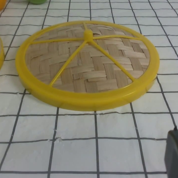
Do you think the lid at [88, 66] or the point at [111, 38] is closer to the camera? The lid at [88, 66]
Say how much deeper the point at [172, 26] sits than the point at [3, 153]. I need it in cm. 21 centimetres
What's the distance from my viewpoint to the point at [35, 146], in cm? 25 centimetres
